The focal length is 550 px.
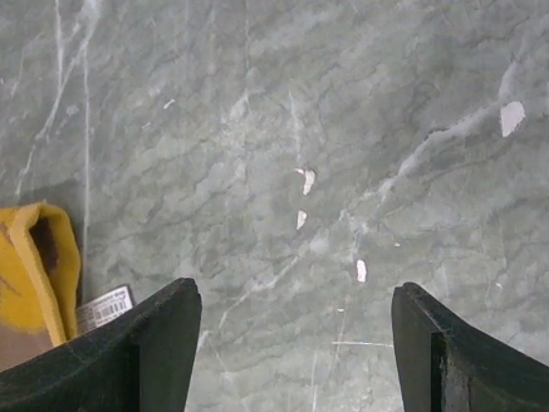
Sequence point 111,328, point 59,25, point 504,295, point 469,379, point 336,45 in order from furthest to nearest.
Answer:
point 59,25 → point 336,45 → point 504,295 → point 111,328 → point 469,379

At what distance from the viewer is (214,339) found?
24.5 centimetres

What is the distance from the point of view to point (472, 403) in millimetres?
68

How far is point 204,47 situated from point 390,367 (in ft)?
0.498

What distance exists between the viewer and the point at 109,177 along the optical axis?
0.901 ft

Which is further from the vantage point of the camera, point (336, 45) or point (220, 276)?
point (220, 276)

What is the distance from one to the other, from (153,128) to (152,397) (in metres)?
0.170

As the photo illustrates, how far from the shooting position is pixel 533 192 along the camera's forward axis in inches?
6.59

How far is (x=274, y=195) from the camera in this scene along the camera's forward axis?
222mm

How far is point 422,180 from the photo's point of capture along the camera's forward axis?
18.7 centimetres

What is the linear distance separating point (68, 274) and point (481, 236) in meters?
0.209

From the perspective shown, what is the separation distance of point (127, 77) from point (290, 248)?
0.116 m

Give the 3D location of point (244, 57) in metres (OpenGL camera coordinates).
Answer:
(-0.012, 0.060, -0.226)

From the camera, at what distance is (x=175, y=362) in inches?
4.83

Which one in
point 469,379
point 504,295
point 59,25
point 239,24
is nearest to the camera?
point 469,379

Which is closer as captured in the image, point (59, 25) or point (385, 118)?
point (385, 118)

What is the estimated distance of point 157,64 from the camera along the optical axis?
0.253 m

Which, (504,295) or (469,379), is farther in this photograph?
(504,295)

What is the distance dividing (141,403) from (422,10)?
0.152m

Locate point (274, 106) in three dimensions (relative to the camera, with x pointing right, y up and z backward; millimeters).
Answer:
(0, 40, -220)

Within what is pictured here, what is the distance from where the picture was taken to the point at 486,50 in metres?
0.173

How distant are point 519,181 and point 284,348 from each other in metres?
0.114

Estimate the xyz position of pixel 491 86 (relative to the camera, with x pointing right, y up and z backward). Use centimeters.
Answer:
(7.1, 3.9, -17.3)
